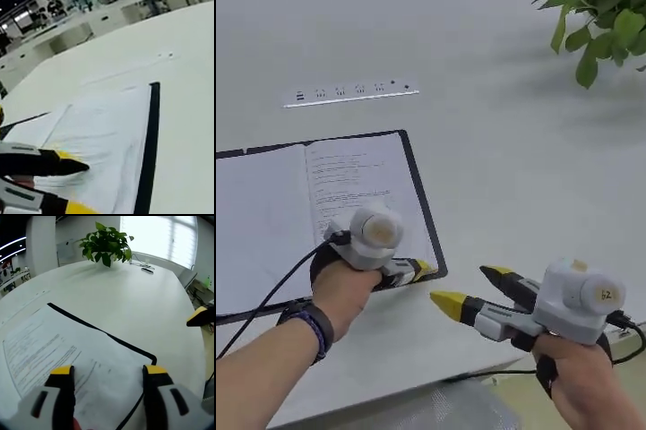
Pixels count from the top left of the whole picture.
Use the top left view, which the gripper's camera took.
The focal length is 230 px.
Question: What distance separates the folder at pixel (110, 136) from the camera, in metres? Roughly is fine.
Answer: I'd estimate 0.34 metres.

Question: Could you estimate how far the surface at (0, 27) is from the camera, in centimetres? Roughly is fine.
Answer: It's about 518 centimetres away.

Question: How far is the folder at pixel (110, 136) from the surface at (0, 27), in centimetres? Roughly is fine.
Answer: Around 590 centimetres, point to point.

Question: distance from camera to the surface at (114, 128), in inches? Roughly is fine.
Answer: That's 14 inches.

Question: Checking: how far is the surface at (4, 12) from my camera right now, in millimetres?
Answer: Approximately 5192 millimetres.

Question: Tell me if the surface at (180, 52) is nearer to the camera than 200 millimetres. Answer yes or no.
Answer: no

